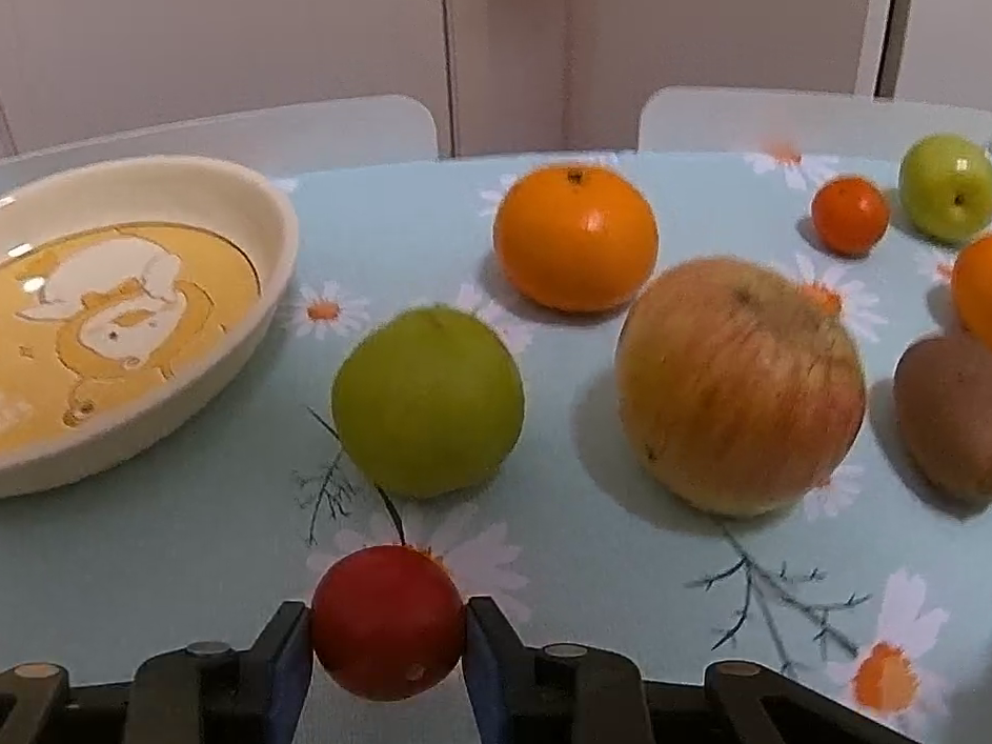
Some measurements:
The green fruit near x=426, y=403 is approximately 2.0 in in width.
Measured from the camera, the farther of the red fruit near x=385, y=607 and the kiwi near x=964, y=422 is the kiwi.
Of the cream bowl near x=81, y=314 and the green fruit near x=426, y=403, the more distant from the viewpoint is the cream bowl.
